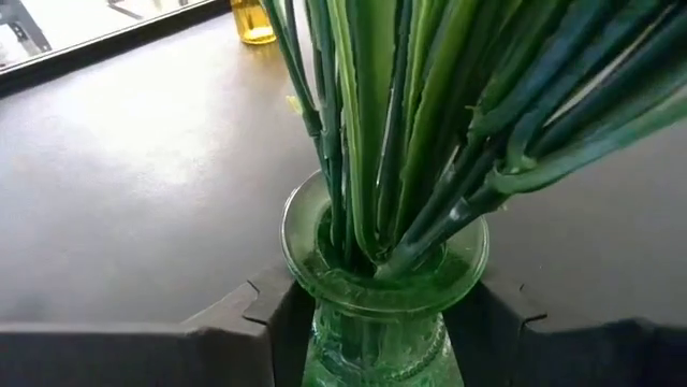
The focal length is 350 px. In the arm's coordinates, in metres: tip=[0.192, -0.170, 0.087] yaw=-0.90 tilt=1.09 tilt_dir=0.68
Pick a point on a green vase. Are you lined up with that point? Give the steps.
Green vase: at (382, 290)
Where the gripper would land if it went straight down: (377, 257)
Error right in the picture: about -0.002 m
Error up in the picture: about -0.023 m
Picture right, in the arm's axes = (cos(yaw), sin(yaw)) = (cos(-0.90), sin(-0.90)) = (0.622, -0.783)
Picture up, in the arm's axes = (-sin(yaw), cos(yaw)) = (0.783, 0.622)
Move = error right * picture right + error up * picture up = -0.002 * (0.622, -0.783) + (-0.023) * (0.783, 0.622) = (-0.019, -0.013) m
New position = tip + move = (0.192, -0.170) + (-0.019, -0.013) = (0.173, -0.183) m
Length of the move = sqrt((-0.019)^2 + (-0.013)^2) = 0.023 m
Lined up (within 0.02 m)? 0.023 >= 0.02, so no
